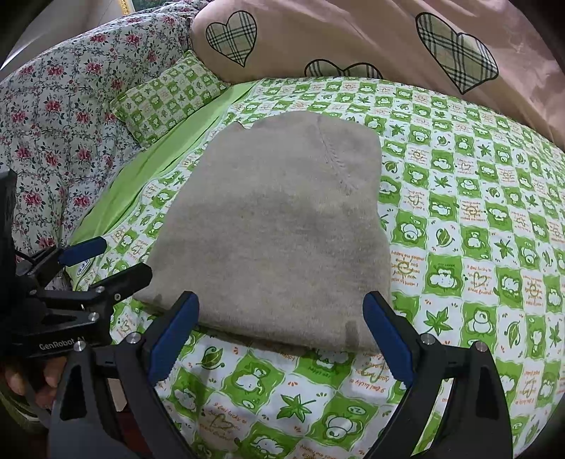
Q: Identify whichever of the point at 352,131 and the point at 339,194 lies farther from the camera.
A: point at 352,131
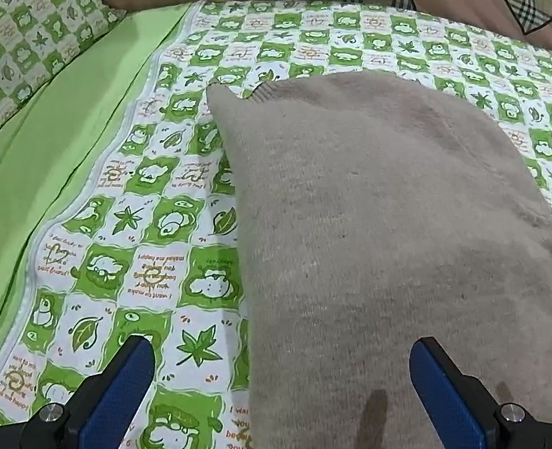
Q: Identify whichever of the point at 15,133 and the point at 211,9 lies farther from the camera.
A: point at 211,9
